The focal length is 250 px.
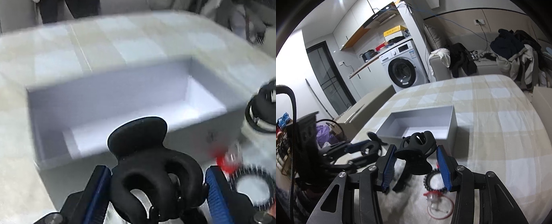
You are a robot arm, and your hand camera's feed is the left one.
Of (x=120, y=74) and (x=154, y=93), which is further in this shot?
(x=154, y=93)

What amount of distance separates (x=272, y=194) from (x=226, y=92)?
0.110 m

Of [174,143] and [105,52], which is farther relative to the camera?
[105,52]

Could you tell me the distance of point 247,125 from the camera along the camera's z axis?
27.6cm

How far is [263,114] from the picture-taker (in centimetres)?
13.9

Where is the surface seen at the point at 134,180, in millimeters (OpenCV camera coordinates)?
(-2, 33, 116)

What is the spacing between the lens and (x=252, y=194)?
20.1 centimetres

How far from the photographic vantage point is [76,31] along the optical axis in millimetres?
490

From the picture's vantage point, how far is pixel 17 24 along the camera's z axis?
38.34 inches

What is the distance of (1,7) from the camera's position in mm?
895

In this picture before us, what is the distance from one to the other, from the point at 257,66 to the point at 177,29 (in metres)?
0.198

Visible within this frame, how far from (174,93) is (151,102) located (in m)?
0.029

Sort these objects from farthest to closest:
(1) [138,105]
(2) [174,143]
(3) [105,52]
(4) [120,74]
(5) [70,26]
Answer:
(5) [70,26] > (3) [105,52] > (1) [138,105] > (4) [120,74] > (2) [174,143]

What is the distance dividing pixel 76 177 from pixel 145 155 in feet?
0.213

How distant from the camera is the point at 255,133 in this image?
0.265 metres

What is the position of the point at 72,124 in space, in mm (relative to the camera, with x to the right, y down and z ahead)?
(-69, 13, 252)

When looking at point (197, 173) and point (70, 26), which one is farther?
point (70, 26)

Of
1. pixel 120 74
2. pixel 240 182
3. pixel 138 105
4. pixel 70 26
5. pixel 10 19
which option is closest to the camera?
pixel 240 182

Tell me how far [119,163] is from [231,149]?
0.476 feet

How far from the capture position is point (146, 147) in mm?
125

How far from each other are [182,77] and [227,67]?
15.3 cm

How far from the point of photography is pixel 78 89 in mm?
232

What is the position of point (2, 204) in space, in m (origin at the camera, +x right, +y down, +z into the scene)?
(-0.122, 0.081, 0.184)
